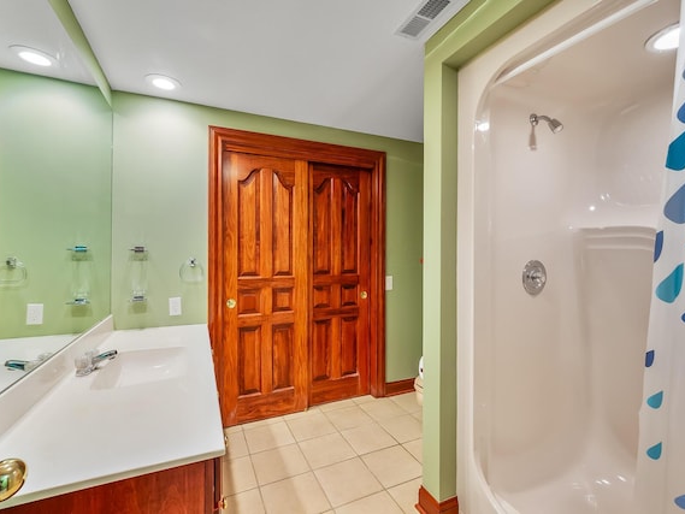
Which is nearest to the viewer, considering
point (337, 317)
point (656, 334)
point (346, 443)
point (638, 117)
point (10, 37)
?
point (656, 334)

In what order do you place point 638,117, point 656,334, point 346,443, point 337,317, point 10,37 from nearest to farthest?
point 656,334, point 10,37, point 638,117, point 346,443, point 337,317

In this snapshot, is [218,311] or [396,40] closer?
[396,40]

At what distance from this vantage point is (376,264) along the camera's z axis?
2.80 meters

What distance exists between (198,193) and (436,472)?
2217mm

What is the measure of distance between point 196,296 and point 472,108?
2.03 m

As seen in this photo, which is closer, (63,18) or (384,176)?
(63,18)

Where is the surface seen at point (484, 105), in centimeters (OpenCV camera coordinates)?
(64, -69, 142)

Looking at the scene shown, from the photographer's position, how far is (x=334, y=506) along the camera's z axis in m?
1.61

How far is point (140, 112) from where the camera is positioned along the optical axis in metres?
2.07

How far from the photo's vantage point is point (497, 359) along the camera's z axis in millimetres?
1494

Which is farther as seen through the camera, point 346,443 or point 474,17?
point 346,443

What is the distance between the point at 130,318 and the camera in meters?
2.03

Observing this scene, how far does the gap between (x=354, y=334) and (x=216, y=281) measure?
1.28 metres

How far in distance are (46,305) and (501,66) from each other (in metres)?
2.11

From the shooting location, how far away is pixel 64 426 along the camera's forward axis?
0.93 meters

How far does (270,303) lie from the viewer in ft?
8.16

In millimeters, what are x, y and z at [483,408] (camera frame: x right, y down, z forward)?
(644, 695, 1430)

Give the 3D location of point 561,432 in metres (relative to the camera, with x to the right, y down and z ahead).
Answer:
(1.17, 0.94, 1.67)

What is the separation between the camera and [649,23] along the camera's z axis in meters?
1.22

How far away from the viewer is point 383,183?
280 centimetres

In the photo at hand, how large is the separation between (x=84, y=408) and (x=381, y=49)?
197 cm

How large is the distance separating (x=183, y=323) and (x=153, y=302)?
235 mm
